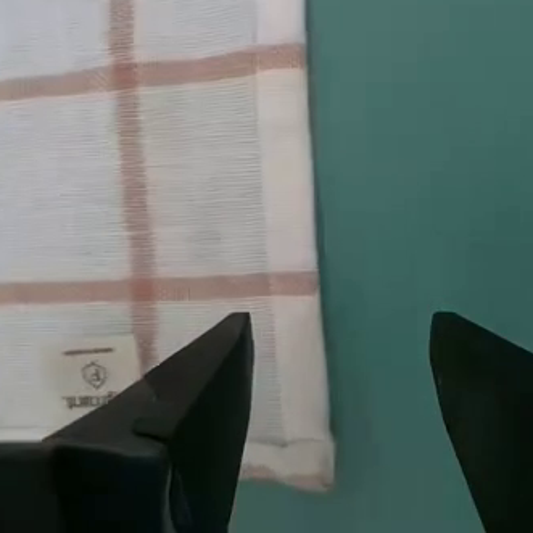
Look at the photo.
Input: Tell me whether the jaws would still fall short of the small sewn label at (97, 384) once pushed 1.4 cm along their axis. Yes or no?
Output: Yes.
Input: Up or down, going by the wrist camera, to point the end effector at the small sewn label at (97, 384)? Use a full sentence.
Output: To be aimed dead at the small sewn label at (97, 384), I should move in my camera view down.
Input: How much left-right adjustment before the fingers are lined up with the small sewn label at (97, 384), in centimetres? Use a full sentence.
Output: Taken left-right from the claw, the small sewn label at (97, 384) is located 6.7 cm to the left.
